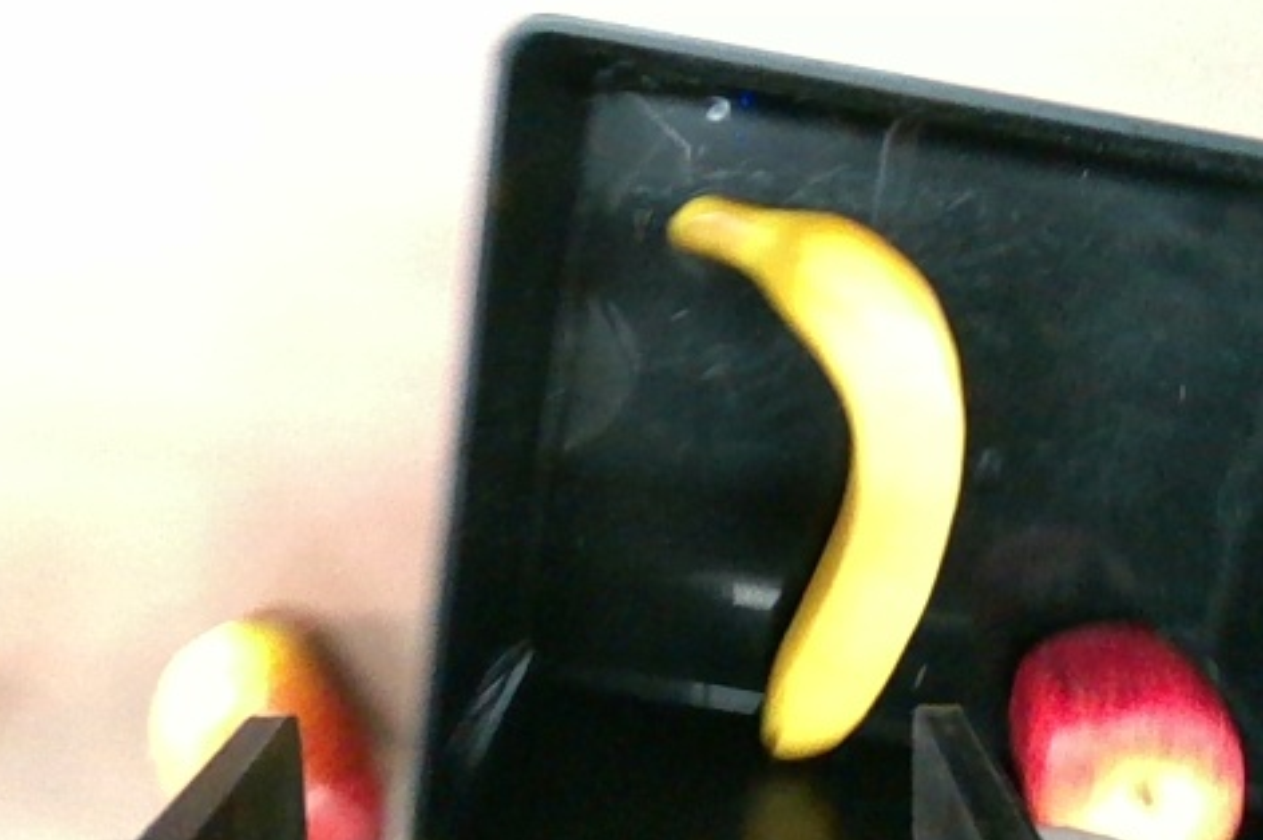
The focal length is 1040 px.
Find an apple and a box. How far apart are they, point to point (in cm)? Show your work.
Apple: pixel (1127, 747), depth: about 32.1 cm
Box: pixel (1101, 306), depth: about 34.0 cm
Offset across the image: about 13.8 cm
Depth offset = 34.0 - 32.1 = 1.9 cm
Total distance = sqrt(offset across the image^2 + depth offset^2) = sqrt(13.8^2 + 1.9^2) = 13.9 cm
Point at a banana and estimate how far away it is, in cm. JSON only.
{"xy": [870, 482], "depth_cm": 32.4}
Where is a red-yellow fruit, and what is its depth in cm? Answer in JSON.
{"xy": [212, 702], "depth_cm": 35.5}
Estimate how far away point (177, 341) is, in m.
0.365
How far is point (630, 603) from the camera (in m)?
0.381
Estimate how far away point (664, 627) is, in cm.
38.3
